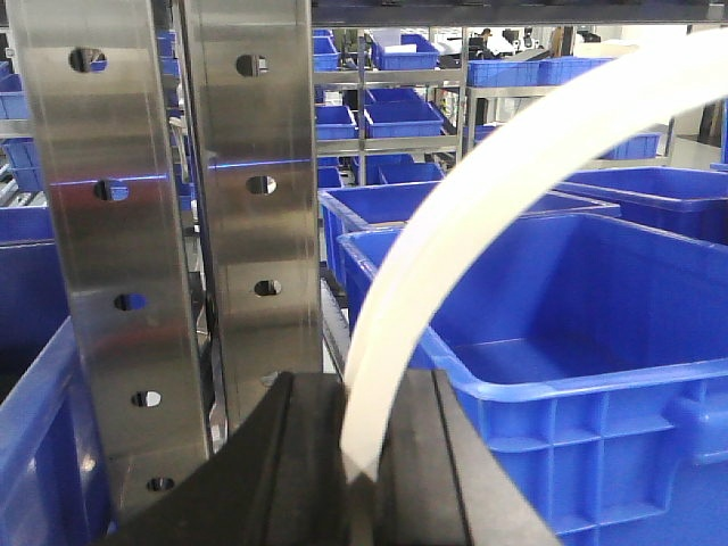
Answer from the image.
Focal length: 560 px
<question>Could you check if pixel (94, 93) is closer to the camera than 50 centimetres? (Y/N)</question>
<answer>Y</answer>
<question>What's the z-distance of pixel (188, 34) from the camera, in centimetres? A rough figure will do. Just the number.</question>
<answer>21</answer>
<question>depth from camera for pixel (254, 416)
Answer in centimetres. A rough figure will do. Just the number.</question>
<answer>9</answer>
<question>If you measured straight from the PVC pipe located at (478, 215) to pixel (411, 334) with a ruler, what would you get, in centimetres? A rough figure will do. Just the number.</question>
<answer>2</answer>
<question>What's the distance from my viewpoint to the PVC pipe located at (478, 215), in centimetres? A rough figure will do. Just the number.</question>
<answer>9</answer>
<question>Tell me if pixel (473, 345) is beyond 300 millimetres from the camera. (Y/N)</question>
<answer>Y</answer>
